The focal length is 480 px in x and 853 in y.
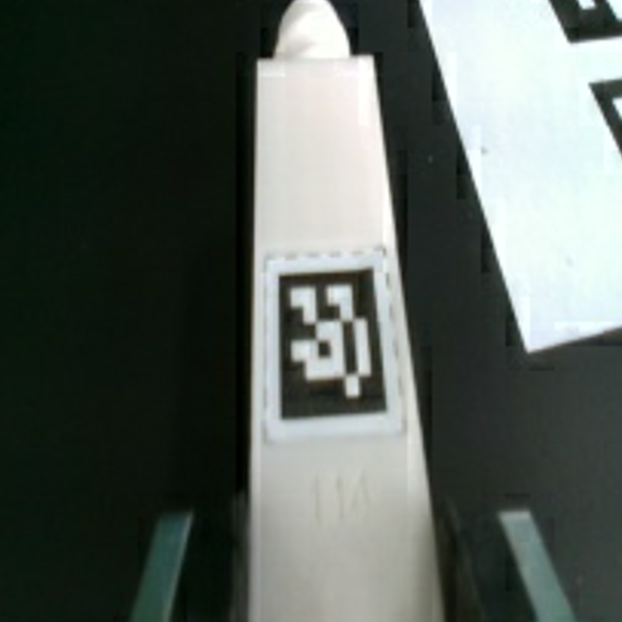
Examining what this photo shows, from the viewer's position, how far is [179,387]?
0.125 metres

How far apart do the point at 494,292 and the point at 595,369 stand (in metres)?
0.027

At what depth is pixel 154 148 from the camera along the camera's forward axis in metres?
0.158

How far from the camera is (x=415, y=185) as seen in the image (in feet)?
0.500

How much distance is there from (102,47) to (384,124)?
104 millimetres

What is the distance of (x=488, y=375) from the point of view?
127 millimetres

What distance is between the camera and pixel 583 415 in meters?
0.123

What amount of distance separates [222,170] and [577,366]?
0.108m

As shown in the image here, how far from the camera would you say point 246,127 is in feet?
0.532

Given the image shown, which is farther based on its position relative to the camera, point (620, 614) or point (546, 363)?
point (546, 363)

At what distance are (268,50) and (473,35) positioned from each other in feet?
0.254

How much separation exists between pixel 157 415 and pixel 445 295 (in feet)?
0.261

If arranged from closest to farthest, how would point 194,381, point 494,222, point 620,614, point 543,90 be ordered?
1. point 620,614
2. point 194,381
3. point 494,222
4. point 543,90

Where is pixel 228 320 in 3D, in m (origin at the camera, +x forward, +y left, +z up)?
(0.133, 0.023, -0.001)

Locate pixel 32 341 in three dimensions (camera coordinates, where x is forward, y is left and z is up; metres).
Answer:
(0.130, 0.074, -0.005)

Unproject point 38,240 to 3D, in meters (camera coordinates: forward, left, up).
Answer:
(0.143, 0.080, 0.012)

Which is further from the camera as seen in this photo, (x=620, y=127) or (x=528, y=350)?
(x=620, y=127)

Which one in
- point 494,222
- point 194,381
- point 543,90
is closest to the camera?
point 194,381

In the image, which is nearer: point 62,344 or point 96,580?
point 96,580

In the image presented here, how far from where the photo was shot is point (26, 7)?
0.187 meters

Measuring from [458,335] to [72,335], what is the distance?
0.341 ft

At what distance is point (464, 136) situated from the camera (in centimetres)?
16.1

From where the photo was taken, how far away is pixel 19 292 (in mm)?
136
